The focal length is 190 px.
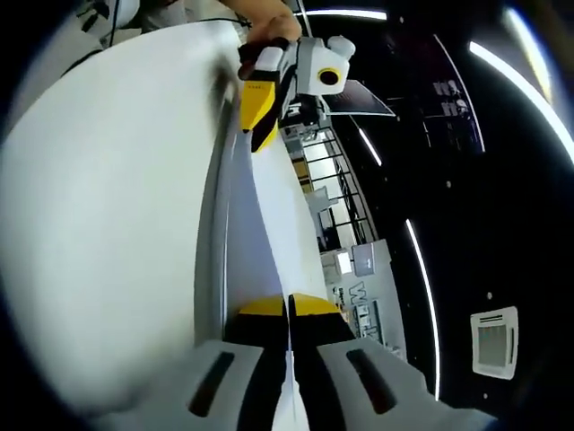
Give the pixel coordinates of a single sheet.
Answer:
(273,224)

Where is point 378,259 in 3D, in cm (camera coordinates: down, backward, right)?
(135.3, -488.3, 259.4)

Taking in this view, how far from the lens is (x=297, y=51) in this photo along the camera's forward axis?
0.16 metres

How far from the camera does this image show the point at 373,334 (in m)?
3.91

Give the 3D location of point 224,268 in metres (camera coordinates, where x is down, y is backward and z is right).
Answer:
(0.031, -0.100, -0.036)

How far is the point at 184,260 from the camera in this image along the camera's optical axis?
0.268 ft

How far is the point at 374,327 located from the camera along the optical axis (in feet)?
13.08

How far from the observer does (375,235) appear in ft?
16.80

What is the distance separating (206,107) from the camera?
135mm

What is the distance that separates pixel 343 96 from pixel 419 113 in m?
0.30

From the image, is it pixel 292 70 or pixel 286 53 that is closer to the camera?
pixel 286 53

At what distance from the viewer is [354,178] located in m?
5.49

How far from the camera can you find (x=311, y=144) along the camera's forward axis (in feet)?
20.29

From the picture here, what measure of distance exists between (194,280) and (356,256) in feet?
10.47

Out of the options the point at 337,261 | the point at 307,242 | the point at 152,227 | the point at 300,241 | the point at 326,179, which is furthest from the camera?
the point at 326,179

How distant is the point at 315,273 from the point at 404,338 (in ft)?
17.55

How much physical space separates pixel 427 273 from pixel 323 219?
2993 millimetres

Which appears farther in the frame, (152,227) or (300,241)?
(300,241)
